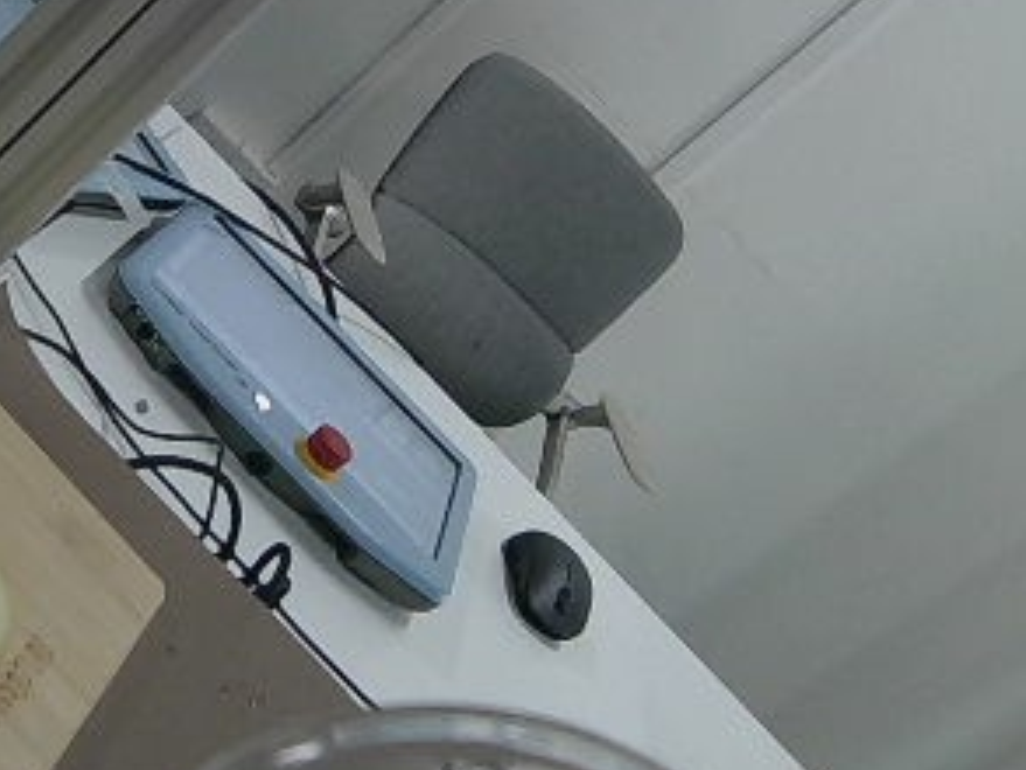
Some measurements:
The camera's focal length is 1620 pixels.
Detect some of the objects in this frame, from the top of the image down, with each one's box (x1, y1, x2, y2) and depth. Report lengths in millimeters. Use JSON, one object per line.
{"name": "gray office chair", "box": [298, 52, 683, 427], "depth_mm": 2202}
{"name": "black computer mouse", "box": [501, 528, 592, 640], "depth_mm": 1196}

